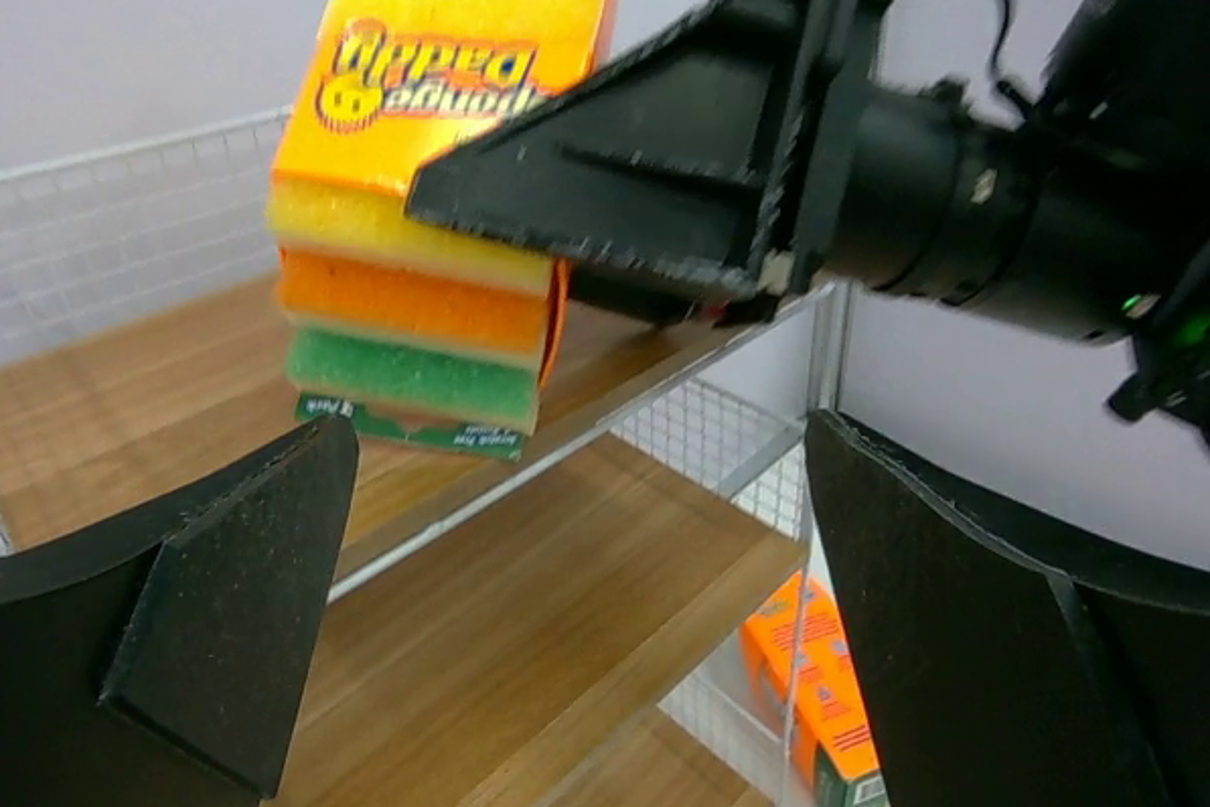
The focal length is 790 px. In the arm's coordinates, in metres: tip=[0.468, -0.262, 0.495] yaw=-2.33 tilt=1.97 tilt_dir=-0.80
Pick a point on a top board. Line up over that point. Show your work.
Top board: at (138, 394)
Spot straight below the gripper: below the image
Offset right in the image ≈ -0.161 m
Offset up in the image ≈ 0.110 m
Image right, in the arm's axes = (cos(yaw), sin(yaw)) = (cos(-2.33), sin(-2.33)) = (-0.688, -0.725)
Image up, in the arm's axes = (-sin(yaw), cos(yaw)) = (0.725, -0.688)
Move = offset right × image right + offset up × image up = -0.161 × (-0.688, -0.725) + 0.110 × (0.725, -0.688) = (0.191, 0.041) m
New position = tip + move = (0.468, -0.262) + (0.191, 0.041) = (0.659, -0.221) m
Distance to move = √(0.191² + 0.041²) = 0.195 m
Already lined up (within 0.02 m)? 0.195 ≥ 0.02, so no
